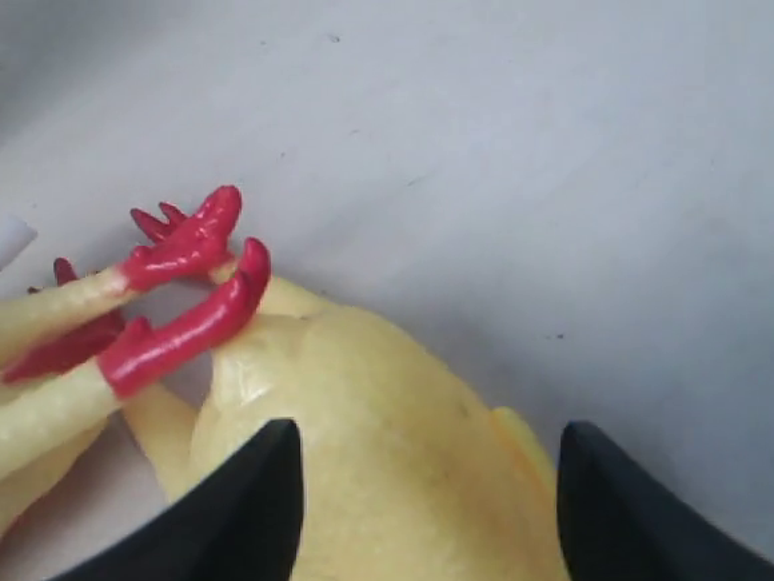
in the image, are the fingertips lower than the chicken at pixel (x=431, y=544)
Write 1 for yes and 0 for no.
0.
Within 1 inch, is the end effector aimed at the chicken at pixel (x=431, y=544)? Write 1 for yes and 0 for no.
0
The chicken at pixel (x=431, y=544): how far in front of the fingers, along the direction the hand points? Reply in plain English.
0.9 inches.
